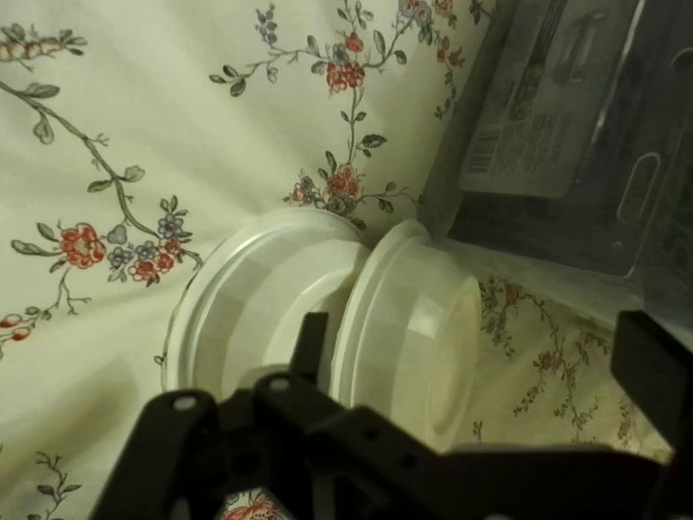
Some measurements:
Need depth of the point at (499, 493) from the camera. Roughly is fine. Approximately 3 inches
Compute the depth of the point at (632, 422) in camera coordinates. Roughly is fine. Approximately 23 inches
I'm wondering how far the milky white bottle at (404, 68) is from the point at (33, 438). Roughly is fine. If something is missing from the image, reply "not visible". not visible
is the tilted bowl at (402, 339) further away than 20 inches from cam
(Y/N)
If something is missing from the image, reply "not visible". N
